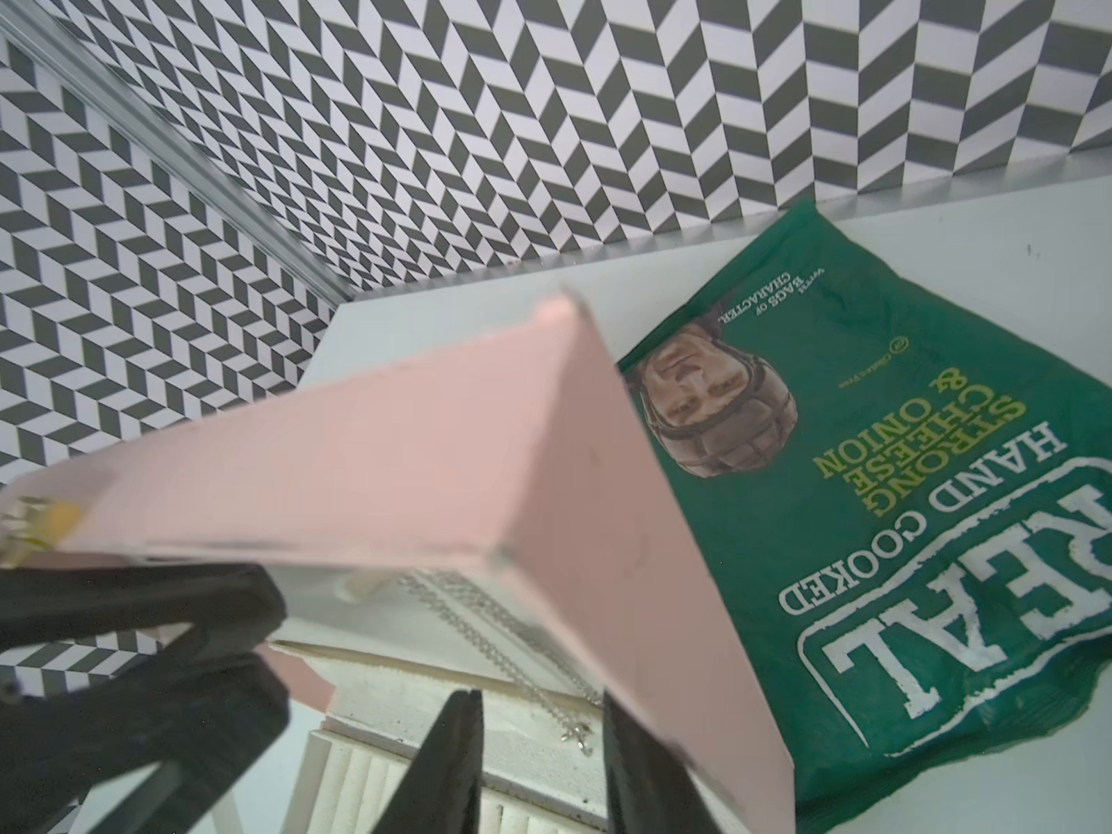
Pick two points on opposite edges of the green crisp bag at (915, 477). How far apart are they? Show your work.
Physical size ~ 28.0 cm
Opposite edges: (814, 209), (1017, 744)
Apparent size = sqrt((1017 - 814)**2 + (744 - 209)**2) = 572 px
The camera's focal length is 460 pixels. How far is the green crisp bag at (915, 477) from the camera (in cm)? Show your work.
Depth = focal length * physical size / apparent size = 460 * 28.0 / 572 = 22.5 cm
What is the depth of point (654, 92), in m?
0.288
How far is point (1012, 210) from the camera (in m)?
0.265
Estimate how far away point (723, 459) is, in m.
0.259
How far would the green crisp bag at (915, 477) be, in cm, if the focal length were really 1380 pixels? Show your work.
Depth = focal length * physical size / apparent size = 1380 * 28.0 / 572 = 67.6 cm
